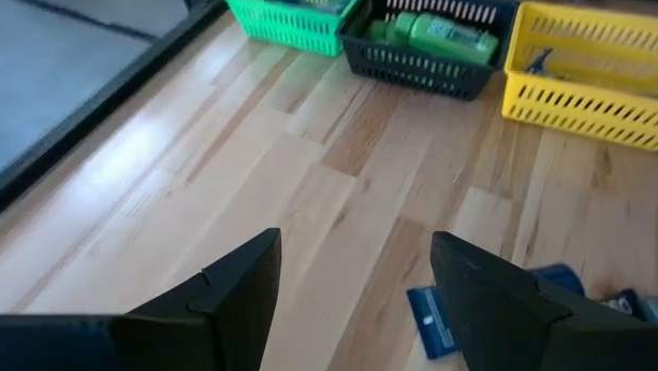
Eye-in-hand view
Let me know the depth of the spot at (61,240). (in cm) 28.4 centimeters
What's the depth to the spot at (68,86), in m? 1.749 meters
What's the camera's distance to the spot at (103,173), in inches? 12.7 inches
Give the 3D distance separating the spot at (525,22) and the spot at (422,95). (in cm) 12.0 centimeters
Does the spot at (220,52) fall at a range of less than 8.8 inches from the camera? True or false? False
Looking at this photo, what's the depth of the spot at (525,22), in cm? 34.3 centimeters
